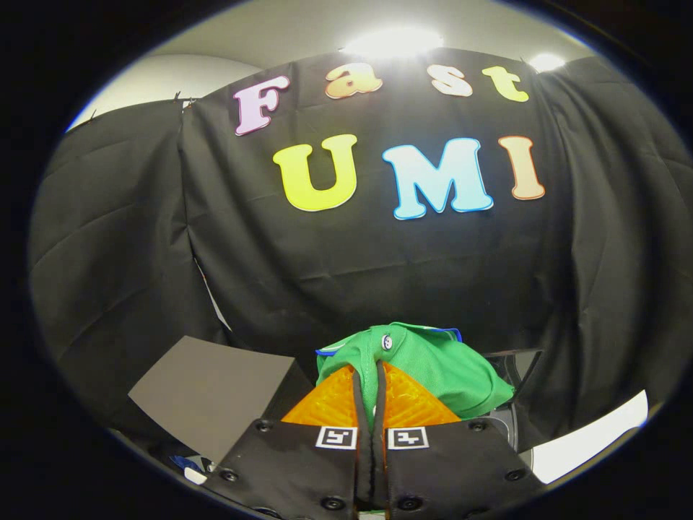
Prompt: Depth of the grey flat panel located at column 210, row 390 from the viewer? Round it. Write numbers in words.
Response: Thirty-three centimetres.

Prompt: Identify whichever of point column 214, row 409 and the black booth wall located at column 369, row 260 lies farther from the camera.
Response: The black booth wall located at column 369, row 260.

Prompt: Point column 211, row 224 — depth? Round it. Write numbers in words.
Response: Eighty-nine centimetres.

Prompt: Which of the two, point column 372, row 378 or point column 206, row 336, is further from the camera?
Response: Point column 206, row 336.

